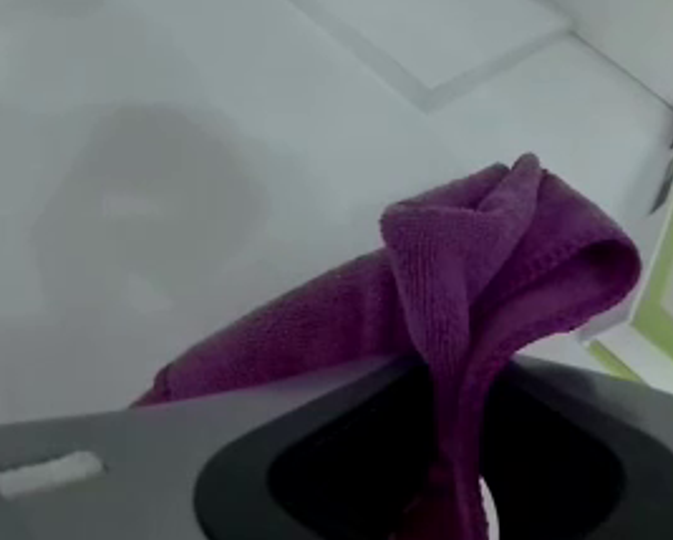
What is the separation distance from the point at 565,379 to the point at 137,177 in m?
0.168

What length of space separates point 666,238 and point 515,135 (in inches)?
3.77

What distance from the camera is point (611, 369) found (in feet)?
0.423

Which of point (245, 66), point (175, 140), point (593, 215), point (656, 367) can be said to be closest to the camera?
point (593, 215)

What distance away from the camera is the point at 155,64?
18.5 centimetres

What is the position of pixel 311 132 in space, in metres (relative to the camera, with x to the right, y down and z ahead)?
(-0.014, -0.062, 0.171)

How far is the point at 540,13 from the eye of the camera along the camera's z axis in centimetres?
22.0

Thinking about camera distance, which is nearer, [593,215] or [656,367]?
[593,215]

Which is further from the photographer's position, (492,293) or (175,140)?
(175,140)

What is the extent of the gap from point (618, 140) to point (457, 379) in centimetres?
19.7

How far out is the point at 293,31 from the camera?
0.200m

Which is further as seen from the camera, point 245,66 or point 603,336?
point 245,66

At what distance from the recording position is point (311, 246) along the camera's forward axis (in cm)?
14.9

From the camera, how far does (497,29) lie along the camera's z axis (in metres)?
0.204

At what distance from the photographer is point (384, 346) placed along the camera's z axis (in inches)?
4.28

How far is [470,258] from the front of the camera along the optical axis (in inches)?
3.71

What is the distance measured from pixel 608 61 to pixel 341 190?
0.256 m

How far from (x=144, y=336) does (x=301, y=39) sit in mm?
169

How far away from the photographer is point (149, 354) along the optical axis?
133mm

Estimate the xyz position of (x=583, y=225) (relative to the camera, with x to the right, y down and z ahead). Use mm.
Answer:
(67, -10, 90)

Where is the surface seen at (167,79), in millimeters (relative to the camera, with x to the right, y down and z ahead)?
(-90, -89, 180)

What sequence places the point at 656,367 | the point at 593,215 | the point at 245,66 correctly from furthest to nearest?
the point at 245,66
the point at 656,367
the point at 593,215
